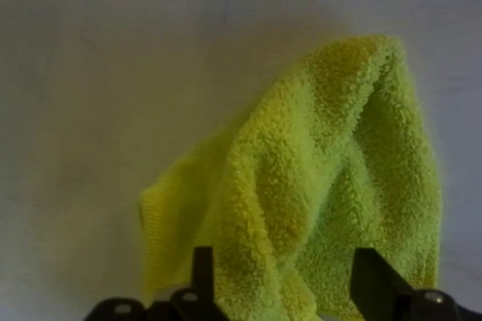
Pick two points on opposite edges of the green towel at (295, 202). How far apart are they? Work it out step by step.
Physical size ≈ 14.1 cm
Opposite edges: (141, 209), (440, 196)
Size in the image = √((440 − 141)² + (209 − 196)²) = 299 px
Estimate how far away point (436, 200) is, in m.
0.200
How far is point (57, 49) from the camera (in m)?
0.246
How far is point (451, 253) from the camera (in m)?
0.216
